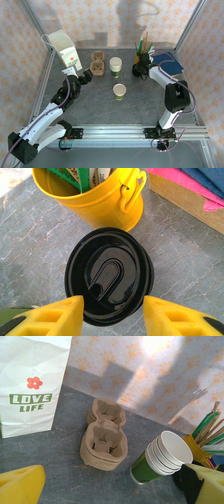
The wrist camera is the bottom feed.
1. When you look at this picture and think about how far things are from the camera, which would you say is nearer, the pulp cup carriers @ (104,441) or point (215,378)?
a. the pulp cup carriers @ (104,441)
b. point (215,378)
a. the pulp cup carriers @ (104,441)
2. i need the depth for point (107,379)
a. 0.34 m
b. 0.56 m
b. 0.56 m
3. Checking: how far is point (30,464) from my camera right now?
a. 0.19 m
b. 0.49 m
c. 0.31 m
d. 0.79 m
c. 0.31 m
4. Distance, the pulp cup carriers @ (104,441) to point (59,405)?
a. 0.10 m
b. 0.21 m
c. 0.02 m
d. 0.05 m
b. 0.21 m
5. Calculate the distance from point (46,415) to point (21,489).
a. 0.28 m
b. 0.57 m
a. 0.28 m
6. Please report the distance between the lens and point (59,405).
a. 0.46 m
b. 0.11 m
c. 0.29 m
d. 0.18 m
a. 0.46 m
